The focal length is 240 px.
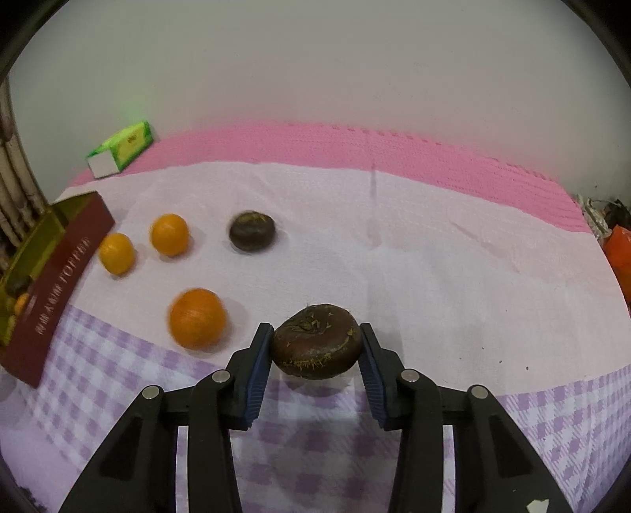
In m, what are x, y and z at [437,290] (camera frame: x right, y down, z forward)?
(0.091, 0.016, 0.164)

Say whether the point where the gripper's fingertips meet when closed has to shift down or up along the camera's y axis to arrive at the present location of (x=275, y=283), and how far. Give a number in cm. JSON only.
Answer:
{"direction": "up", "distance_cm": 2.6}

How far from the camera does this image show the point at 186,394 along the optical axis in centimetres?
7.0

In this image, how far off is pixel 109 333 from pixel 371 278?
21.1 cm

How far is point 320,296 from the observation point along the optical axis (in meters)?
0.164

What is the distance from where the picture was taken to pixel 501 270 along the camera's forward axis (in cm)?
17.7

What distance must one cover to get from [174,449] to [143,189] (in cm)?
33.7

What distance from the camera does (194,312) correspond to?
0.398 feet

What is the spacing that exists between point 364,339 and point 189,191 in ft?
0.837

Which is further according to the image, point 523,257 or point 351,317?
point 523,257

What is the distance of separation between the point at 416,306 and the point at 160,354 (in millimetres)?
178

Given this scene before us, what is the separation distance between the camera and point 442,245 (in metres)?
0.194

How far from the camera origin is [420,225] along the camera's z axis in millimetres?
209

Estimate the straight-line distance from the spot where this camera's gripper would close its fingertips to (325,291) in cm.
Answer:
4.3

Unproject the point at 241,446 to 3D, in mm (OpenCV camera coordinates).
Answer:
(-40, 97, 102)

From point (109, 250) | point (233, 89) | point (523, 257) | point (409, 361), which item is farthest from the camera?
point (233, 89)

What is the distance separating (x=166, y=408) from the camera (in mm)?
61

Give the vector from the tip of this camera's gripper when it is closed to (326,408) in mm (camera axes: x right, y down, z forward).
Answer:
(6, 40, -12)

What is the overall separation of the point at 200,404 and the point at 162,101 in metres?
0.535

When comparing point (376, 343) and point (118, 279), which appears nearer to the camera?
point (376, 343)

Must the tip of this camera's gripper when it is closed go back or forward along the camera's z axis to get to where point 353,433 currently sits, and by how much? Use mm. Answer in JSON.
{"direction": "back", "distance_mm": 21}

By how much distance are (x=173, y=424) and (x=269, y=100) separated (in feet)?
1.438

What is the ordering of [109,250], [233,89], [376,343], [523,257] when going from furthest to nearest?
1. [233,89]
2. [523,257]
3. [109,250]
4. [376,343]

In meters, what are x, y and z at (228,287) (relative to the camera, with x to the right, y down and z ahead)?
(-0.062, 0.014, 0.169)

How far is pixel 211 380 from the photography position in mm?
73

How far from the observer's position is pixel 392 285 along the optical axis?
0.550 feet
